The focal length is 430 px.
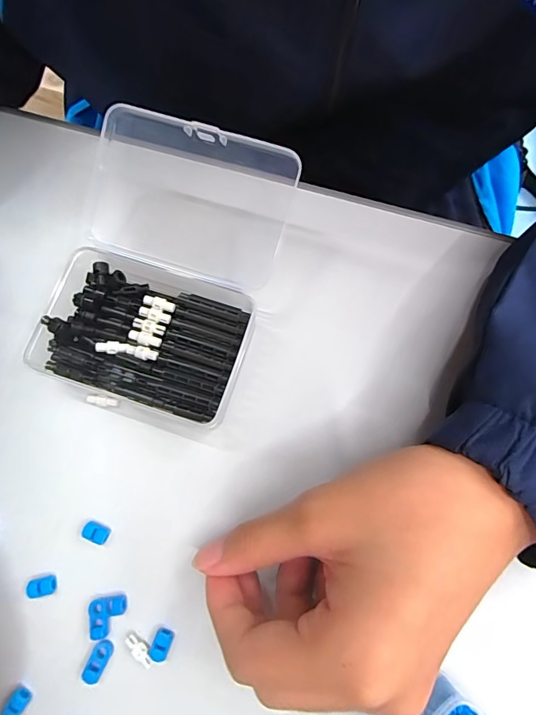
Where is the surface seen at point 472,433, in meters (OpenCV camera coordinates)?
(0.073, 0.027, 0.154)

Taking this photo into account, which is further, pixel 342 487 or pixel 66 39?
pixel 66 39

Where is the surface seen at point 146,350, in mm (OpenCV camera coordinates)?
(-58, -3, 206)

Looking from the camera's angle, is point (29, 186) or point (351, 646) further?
point (29, 186)

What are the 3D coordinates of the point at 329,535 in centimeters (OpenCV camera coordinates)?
(2.1, 6.2, 15.0)

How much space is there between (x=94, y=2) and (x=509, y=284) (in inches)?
8.83

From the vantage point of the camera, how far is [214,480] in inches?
8.16

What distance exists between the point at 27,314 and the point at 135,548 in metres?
0.14

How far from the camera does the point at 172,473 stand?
8.19 inches

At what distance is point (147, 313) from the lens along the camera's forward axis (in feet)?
0.69

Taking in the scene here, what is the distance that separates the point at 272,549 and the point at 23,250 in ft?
0.68

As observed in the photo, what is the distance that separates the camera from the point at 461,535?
14.1 centimetres

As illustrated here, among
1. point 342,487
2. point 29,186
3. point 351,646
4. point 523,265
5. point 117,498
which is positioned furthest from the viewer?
point 29,186

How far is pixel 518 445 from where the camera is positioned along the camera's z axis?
144 mm

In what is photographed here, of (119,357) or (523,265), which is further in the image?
(119,357)

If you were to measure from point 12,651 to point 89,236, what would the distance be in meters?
0.20

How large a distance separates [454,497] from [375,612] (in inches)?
1.78

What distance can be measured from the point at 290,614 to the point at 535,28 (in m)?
0.32

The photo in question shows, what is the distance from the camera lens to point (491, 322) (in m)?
0.17

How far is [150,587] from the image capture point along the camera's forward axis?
197 mm

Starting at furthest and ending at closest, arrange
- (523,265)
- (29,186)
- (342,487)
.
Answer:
1. (29,186)
2. (523,265)
3. (342,487)

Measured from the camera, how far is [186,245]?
0.772 feet

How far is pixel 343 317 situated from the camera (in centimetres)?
22.5
